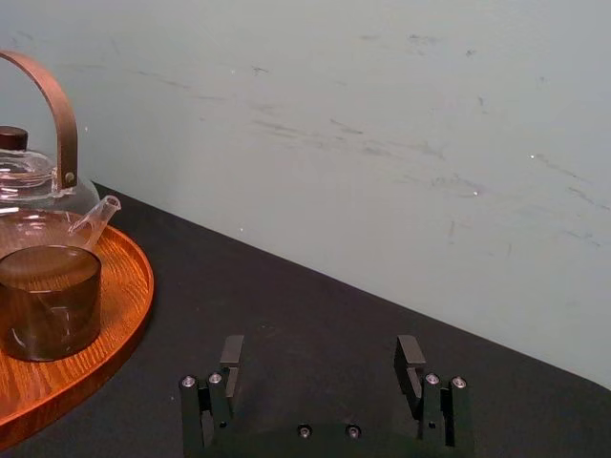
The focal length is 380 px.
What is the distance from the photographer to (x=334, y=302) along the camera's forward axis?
434 mm

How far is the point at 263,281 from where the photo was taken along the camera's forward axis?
0.443 metres

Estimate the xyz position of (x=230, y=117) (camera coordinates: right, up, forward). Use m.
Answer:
(-0.098, 0.150, 0.479)

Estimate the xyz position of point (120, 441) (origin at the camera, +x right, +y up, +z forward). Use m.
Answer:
(-0.114, -0.127, 0.228)

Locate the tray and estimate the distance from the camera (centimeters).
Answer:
(124,286), 36.5 centimeters

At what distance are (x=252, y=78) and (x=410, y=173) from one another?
21.9 cm

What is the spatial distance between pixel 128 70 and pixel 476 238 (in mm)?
502

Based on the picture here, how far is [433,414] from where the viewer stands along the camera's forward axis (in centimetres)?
14.3

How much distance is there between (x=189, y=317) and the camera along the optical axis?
0.351 metres

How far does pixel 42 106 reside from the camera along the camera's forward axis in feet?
1.968

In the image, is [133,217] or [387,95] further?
[133,217]

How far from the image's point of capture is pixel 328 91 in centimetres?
42.0

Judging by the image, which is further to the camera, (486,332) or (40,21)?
(40,21)

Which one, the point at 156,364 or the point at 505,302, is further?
the point at 505,302

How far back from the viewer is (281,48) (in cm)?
42.6

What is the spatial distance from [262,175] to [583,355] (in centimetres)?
42.0

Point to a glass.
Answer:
[47,301]

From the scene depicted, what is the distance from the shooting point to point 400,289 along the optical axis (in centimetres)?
46.2

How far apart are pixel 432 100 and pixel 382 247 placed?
0.174 m
